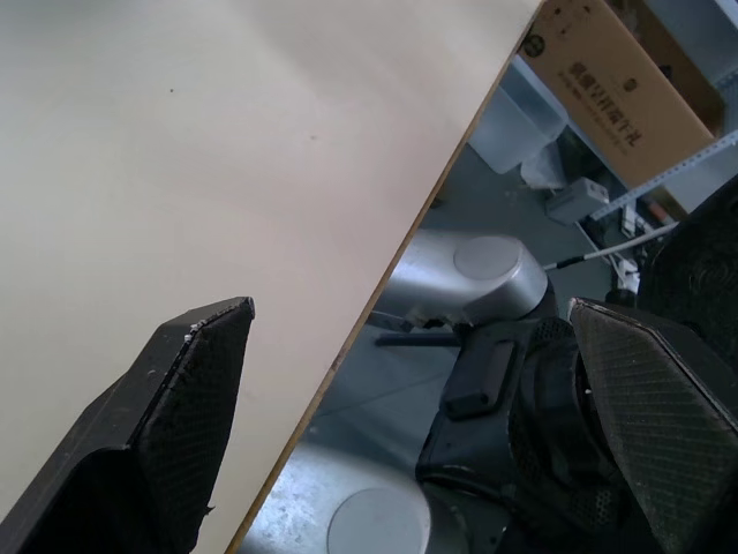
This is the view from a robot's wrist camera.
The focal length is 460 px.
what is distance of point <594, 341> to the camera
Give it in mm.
95 mm.
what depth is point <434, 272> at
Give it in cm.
41.1 cm.
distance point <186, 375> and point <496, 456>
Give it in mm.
240 mm.
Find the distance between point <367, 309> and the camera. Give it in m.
0.170 m.
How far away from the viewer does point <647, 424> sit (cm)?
7.5 cm.
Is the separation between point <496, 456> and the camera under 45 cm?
Yes.
